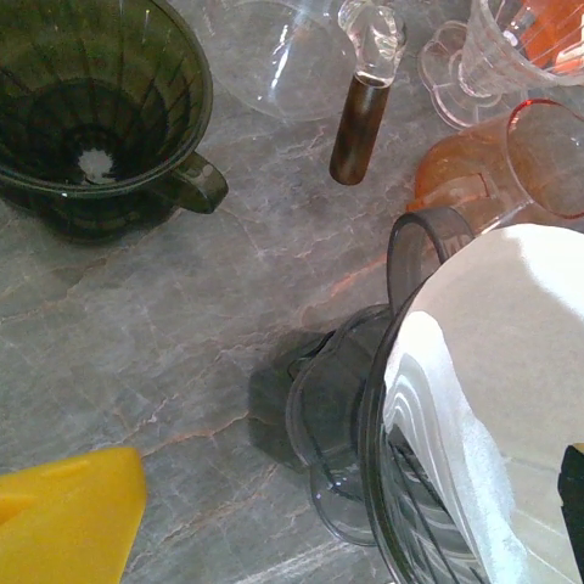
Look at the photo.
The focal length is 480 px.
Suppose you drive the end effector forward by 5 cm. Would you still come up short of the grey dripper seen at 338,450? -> Yes
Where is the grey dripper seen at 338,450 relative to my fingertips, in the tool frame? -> 0.4 cm to the left, then 5.8 cm down, then 6.5 cm forward
